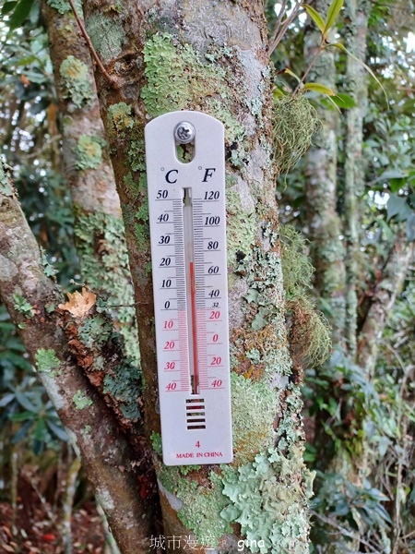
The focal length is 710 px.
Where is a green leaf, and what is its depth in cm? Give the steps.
Pixel: (361, 64)
Edge pixels: (333, 42), (388, 101)
Span in the image = sqrt((388 - 333)^2 + (101 - 42)^2) = 81 px
Physical span: about 5.5 cm
Distance = focal length * physical span / span in the image = 710 * 5.5 / 81 = 48.2 cm
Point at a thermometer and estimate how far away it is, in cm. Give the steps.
Pixel: (189, 288)
Edge pixels: (183, 111), (197, 463)
Span in the image = sqrt((197 - 183)^2 + (463 - 111)^2) = 352 px
Physical span: about 20.8 cm
Distance = focal length * physical span / span in the image = 710 * 20.8 / 352 = 42.0 cm
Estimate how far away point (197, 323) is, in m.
0.426
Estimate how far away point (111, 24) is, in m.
0.427
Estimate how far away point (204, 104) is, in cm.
41.5
